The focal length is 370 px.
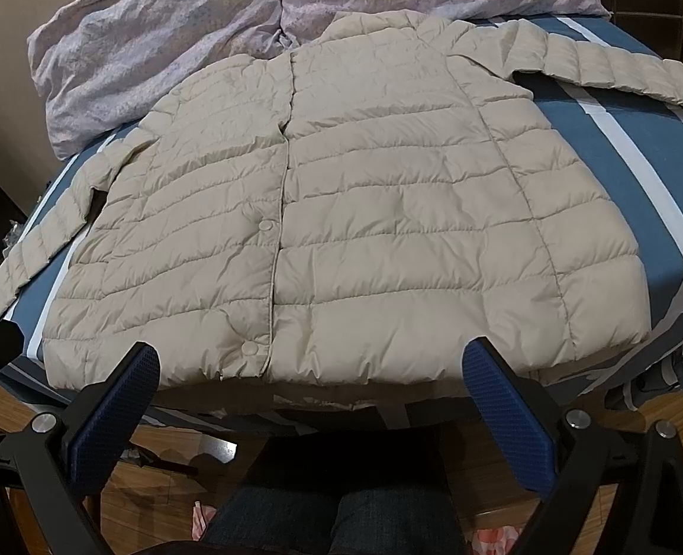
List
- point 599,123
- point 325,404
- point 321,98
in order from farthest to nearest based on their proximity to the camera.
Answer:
1. point 321,98
2. point 599,123
3. point 325,404

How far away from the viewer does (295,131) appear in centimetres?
34.5

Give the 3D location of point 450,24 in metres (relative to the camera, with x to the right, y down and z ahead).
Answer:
(0.173, -0.368, 0.430)

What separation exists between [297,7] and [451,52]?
315 millimetres

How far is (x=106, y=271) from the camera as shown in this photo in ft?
1.053

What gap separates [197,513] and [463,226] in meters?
0.553

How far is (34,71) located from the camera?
21.42 inches

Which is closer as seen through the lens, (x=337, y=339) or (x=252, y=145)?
(x=337, y=339)

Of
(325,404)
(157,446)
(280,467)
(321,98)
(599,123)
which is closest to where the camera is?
(325,404)

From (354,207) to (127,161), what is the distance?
14.87 inches

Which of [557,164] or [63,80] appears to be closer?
[557,164]

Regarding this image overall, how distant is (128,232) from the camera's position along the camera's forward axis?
346 millimetres

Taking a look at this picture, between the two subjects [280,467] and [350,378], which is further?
[280,467]

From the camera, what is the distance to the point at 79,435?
0.061m

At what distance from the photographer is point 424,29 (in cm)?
43.9

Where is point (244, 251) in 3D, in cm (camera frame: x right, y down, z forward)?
(-7.1, -1.8, 25.8)

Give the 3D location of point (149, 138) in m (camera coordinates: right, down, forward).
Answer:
(-0.286, -0.204, 0.461)

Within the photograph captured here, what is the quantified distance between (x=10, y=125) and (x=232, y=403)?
122.5 cm

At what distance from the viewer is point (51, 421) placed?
0.060 m

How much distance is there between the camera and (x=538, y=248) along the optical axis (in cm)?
21.2

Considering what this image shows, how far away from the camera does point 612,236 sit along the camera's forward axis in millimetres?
189

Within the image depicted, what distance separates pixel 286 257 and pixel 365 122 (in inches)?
6.26

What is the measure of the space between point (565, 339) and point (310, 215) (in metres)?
0.199
